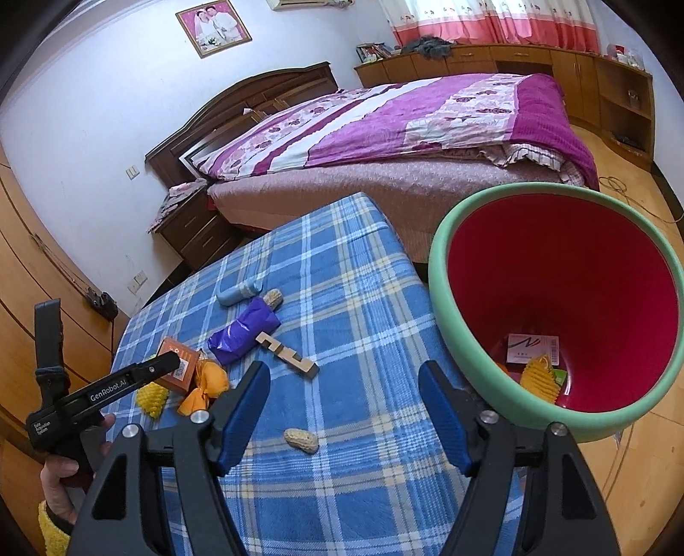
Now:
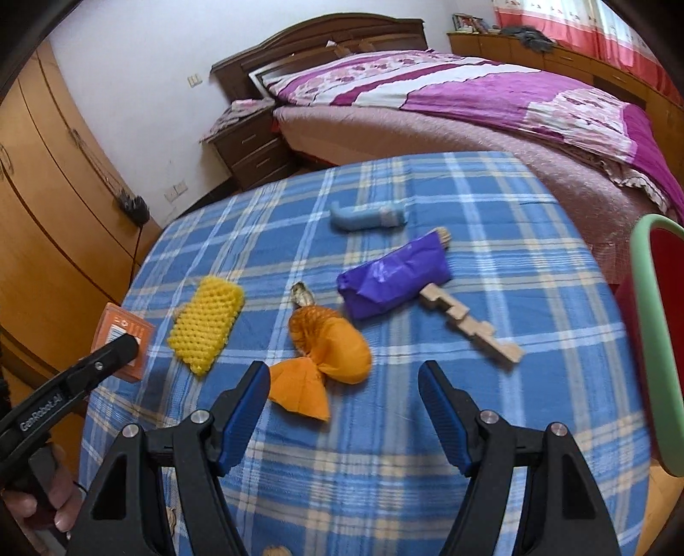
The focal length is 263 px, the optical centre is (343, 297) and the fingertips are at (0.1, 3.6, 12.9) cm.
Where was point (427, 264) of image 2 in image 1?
[255, 320]
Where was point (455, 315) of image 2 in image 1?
[272, 349]
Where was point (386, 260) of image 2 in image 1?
[233, 324]
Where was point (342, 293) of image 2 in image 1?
[212, 350]
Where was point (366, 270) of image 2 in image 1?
[222, 333]
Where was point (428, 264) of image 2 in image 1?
[256, 320]
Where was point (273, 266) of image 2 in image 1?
[189, 341]
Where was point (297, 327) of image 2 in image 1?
[193, 375]
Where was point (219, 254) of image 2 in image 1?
[161, 339]
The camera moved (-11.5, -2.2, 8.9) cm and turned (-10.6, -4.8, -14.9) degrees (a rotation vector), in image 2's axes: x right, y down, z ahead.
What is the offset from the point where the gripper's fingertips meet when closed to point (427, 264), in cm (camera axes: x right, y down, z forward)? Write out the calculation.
Same point in image 1: (255, 320)
Lens distortion: small
Without the rotation = (255, 320) rotated by (10.6, 4.8, 14.9) degrees = (281, 251)
Disparity in x = 281 - 427 = -146 px
Pixels from centre = 281 - 343 = -62 px
Depth = (focal length * move right - pixels from centre * move ahead) / disparity = (263 * (-11.5) - (-62) * 8.9) / (-146) = (-3024.5 - (-551.8)) / (-146) = -2472.7 / (-146) = 16.9 cm
Right of the camera: about 5.6 cm
Down from the camera: about -2.2 cm
From the fingertips = (right, down, depth) - fingertips = (5.6, -2.2, 16.9) - (0.1, 3.6, 12.9) = (5.5, -5.8, 4.0) cm
Between the fingers? no
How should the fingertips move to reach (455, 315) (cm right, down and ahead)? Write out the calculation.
Same point in image 1: (272, 349)
Lens distortion: small
Without the rotation = (272, 349) rotated by (10.6, 4.8, 14.9) degrees = (291, 283)
Disparity in x = 291 - 455 = -164 px
Pixels from centre = 291 - 343 = -52 px
Depth = (focal length * move right - pixels from centre * move ahead) / disparity = (263 * (-11.5) - (-52) * 8.9) / (-164) = (-3024.5 - (-462.8)) / (-164) = -2561.7 / (-164) = 15.6 cm
Right of the camera: about 7.1 cm
Down from the camera: about 1.1 cm
From the fingertips = (right, down, depth) - fingertips = (7.1, 1.1, 15.6) - (0.1, 3.6, 12.9) = (7.0, -2.5, 2.7) cm
Between the fingers? no
